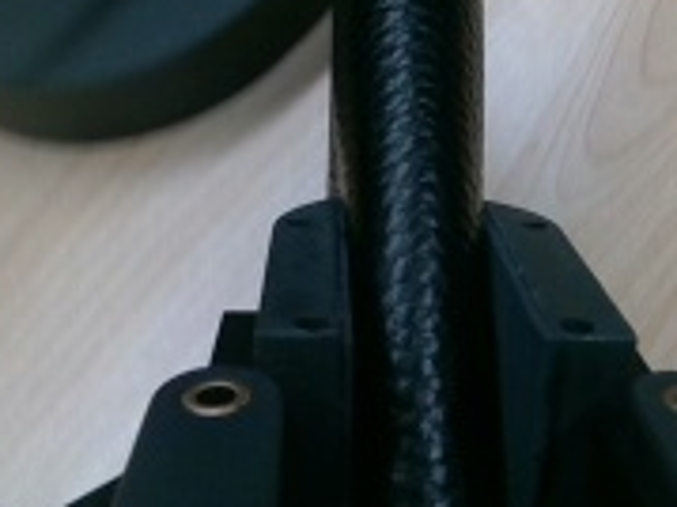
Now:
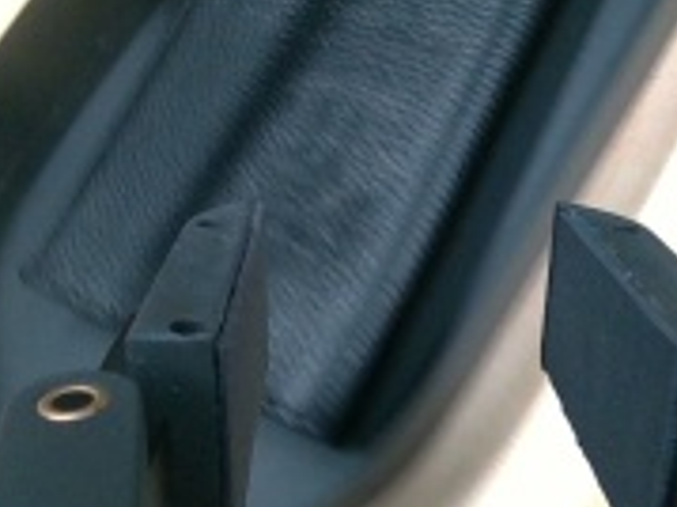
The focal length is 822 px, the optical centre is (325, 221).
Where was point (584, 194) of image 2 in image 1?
out of view
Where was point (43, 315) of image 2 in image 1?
out of view
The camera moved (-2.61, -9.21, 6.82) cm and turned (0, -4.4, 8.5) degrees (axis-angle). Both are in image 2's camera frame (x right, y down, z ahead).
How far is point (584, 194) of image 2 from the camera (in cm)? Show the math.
Same point in image 1: out of view, so can't triangulate
Depth by eye ~ 19.4 cm
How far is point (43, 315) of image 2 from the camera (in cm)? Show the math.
Same point in image 1: out of view, so can't triangulate
Depth by eye ~ 22.5 cm
